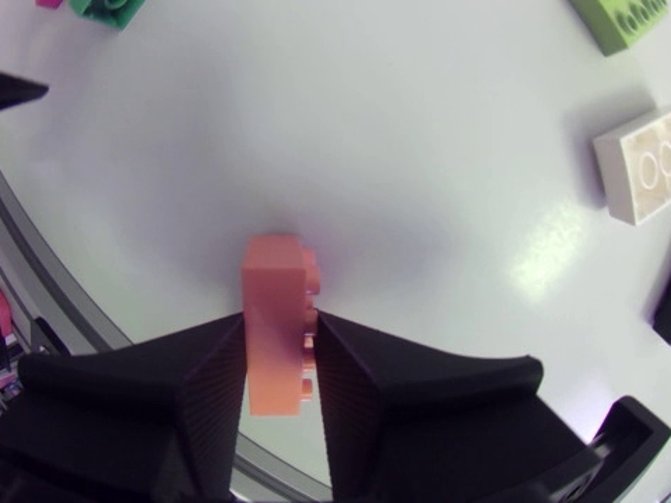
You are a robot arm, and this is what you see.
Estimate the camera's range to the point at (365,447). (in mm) It's about 57 mm away.
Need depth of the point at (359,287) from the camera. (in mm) It's about 123 mm away.
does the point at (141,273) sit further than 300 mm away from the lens no
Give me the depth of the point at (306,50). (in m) Maybe 0.10 m.
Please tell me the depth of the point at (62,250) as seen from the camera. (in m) Looks like 0.15 m.
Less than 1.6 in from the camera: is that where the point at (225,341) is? no
